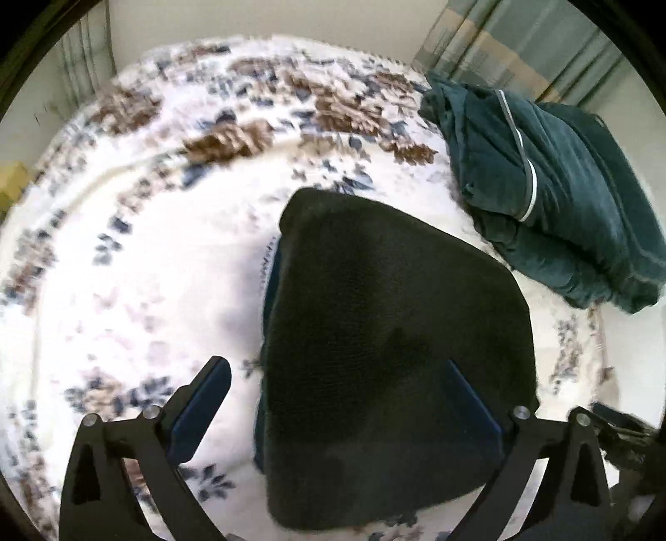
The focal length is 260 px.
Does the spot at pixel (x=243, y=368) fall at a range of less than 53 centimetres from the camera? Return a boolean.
True

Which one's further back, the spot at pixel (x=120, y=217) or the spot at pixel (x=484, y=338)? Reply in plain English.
The spot at pixel (x=120, y=217) is the farther one.

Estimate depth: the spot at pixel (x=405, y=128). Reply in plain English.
The camera is 44.3 centimetres from the spot at pixel (x=405, y=128).

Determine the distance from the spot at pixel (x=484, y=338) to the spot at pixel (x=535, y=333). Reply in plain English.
Approximately 35.3 centimetres.

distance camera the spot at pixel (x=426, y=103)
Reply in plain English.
Estimated at 50.4 centimetres.

